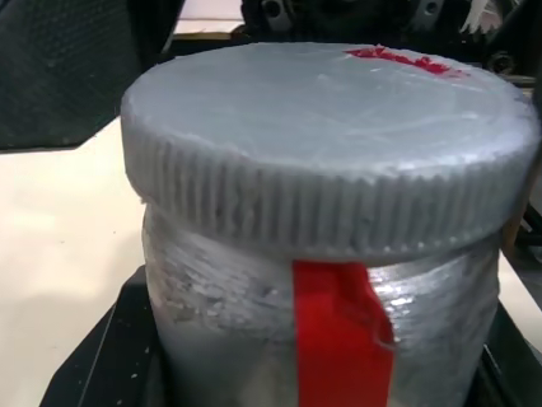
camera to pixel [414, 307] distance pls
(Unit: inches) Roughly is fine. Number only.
2
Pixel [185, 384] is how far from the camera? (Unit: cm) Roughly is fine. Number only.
6
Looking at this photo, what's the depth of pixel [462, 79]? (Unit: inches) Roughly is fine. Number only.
3
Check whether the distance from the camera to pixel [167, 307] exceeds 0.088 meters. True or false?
false
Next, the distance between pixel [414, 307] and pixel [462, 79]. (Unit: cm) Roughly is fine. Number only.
3
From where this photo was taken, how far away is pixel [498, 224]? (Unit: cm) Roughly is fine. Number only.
6
